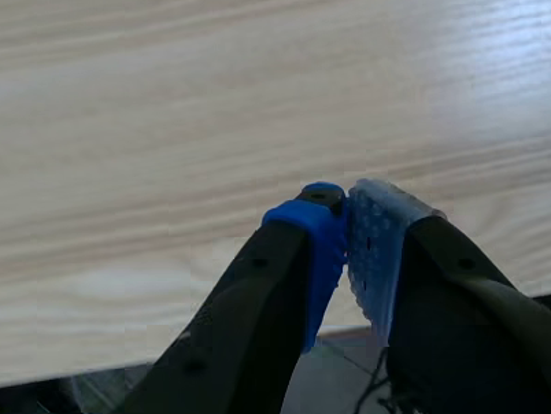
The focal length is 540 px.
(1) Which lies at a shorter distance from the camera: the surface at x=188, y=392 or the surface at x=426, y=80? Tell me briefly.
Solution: The surface at x=188, y=392, it seems.
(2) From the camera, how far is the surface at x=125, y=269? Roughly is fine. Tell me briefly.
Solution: 20 cm.
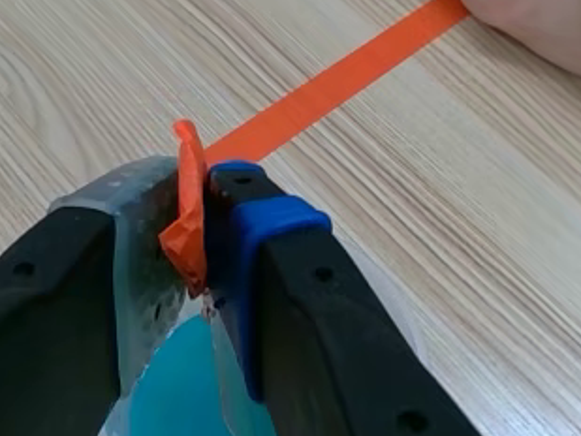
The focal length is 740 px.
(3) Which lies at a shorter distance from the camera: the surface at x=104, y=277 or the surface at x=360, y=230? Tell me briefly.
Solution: The surface at x=104, y=277, it seems.
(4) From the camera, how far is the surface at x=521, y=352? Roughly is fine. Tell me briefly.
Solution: 31 cm.
